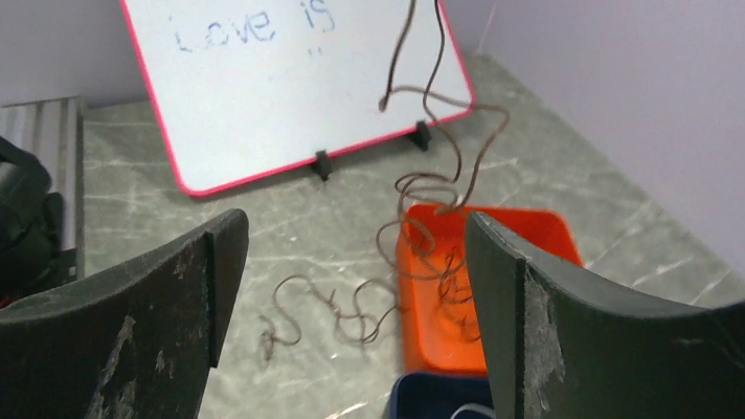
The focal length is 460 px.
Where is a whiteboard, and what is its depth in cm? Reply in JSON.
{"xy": [267, 18], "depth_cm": 58.3}
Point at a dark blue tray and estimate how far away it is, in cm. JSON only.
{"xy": [430, 393], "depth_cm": 39.1}
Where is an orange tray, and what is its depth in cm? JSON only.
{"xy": [443, 345], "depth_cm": 44.2}
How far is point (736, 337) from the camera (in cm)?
4.2
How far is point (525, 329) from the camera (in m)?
0.089
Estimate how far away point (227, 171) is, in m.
0.545
